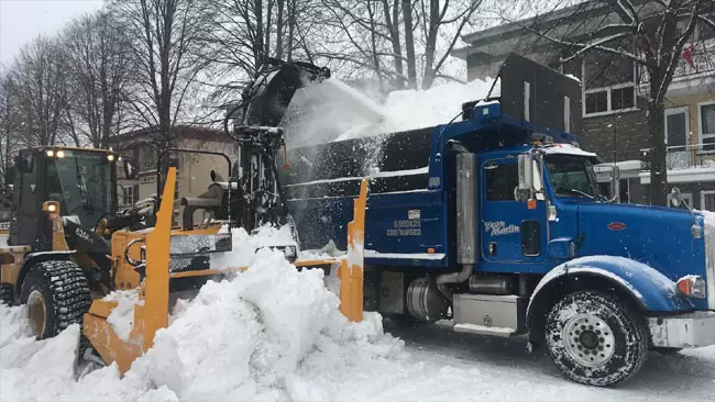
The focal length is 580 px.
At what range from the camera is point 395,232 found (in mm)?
8000

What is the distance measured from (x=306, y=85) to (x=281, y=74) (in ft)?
1.43

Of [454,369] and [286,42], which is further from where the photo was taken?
[286,42]

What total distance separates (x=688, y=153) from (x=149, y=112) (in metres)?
18.7

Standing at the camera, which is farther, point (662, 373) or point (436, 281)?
point (436, 281)

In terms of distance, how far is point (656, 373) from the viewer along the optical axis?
6.58 meters

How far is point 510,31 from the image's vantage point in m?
18.4

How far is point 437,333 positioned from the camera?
29.4 ft

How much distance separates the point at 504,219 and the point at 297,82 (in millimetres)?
3169

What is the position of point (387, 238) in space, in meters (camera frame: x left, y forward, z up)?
(-0.42, 8.09, -0.53)

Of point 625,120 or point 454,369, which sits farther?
point 625,120

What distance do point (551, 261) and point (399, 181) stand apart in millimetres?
2276

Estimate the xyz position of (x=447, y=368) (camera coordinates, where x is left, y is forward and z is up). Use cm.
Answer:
(-99, 646, -185)

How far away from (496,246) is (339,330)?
2311 millimetres

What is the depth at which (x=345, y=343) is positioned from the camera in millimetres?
6230

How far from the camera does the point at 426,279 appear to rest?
311 inches

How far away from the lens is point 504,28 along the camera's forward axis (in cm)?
1939

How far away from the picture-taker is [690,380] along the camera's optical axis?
632cm

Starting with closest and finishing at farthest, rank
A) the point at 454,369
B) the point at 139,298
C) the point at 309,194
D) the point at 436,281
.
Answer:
the point at 139,298 < the point at 454,369 < the point at 436,281 < the point at 309,194

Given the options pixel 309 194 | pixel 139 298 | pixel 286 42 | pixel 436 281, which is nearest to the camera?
pixel 139 298

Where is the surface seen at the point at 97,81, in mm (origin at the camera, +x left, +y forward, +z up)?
(10595, 23797, 4861)

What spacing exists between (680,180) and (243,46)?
48.4 ft

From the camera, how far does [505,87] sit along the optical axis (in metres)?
7.11
